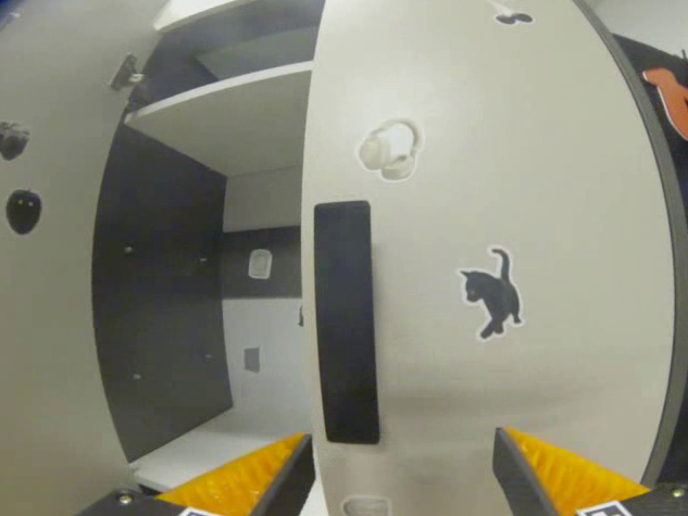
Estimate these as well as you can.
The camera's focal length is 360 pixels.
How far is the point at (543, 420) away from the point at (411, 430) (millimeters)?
It's about 86 mm.

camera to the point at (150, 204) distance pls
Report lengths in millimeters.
Maybe 393 mm.

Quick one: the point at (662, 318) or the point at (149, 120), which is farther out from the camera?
That's the point at (149, 120).

